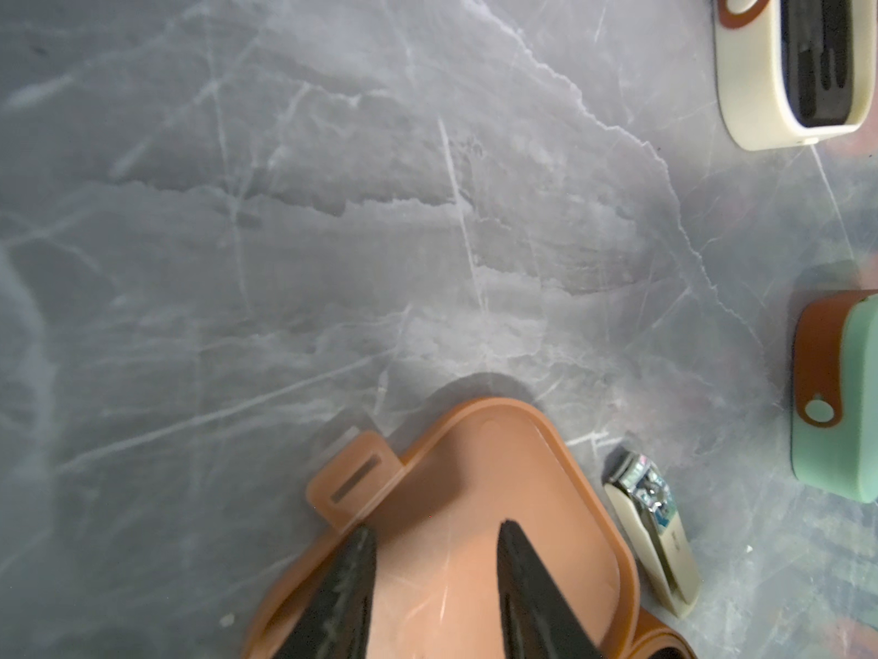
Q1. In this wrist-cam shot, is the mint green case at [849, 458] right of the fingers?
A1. yes

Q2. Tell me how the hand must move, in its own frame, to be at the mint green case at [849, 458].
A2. right: 0.215 m, down: 0.055 m, forward: 0.082 m

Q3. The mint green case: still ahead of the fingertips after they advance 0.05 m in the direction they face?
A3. yes

